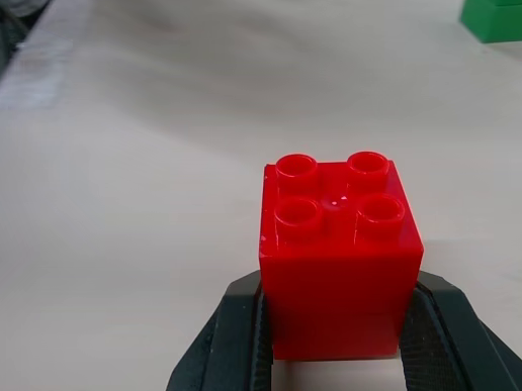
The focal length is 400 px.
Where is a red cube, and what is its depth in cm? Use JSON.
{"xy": [341, 247], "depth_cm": 7.5}
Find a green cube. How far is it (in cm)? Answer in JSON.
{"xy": [494, 22], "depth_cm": 20.2}
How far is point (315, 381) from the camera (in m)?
0.093
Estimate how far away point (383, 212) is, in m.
0.078
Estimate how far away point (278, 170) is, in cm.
8.5
